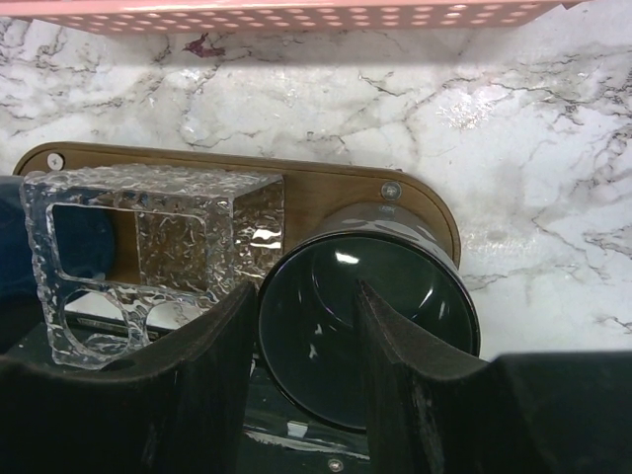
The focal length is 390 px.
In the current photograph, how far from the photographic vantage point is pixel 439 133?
23.5 cm

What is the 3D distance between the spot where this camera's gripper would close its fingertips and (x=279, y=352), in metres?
0.04

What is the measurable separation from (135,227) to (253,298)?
155 millimetres

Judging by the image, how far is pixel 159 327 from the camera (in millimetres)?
314

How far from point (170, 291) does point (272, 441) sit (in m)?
0.21

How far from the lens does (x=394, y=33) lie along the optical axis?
0.736 feet

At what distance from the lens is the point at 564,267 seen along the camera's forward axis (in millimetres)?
243

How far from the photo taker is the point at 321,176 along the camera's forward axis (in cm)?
22.8

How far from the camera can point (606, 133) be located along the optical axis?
219 mm

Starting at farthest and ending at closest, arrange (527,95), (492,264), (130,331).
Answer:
(492,264), (527,95), (130,331)

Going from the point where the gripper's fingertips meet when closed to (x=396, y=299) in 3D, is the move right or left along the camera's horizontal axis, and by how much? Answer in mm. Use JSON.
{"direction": "right", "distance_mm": 52}

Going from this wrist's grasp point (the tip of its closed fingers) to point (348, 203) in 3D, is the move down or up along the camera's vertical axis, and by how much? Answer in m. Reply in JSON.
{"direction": "up", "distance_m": 0.041}

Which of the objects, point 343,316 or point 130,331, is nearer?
point 130,331

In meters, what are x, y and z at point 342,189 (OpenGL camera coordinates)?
(0.013, 0.030, -0.227)

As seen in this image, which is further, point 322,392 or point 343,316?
point 343,316

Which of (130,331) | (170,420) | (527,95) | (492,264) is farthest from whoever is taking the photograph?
(492,264)

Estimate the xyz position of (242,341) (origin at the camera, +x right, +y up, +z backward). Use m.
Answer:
(-0.024, -0.032, -0.121)

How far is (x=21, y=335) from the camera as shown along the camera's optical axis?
0.20 metres

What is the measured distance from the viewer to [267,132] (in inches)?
10.00

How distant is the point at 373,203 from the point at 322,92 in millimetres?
79

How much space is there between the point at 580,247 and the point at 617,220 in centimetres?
2.5

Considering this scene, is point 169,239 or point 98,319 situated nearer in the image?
point 169,239

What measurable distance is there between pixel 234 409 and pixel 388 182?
15.2 centimetres

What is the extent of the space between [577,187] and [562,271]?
2.10 inches

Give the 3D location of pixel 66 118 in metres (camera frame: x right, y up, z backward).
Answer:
(-0.183, 0.088, -0.277)

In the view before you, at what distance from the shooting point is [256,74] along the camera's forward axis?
0.804 ft

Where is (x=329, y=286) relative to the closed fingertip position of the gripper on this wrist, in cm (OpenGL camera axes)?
(1.2, -0.9, -8.5)
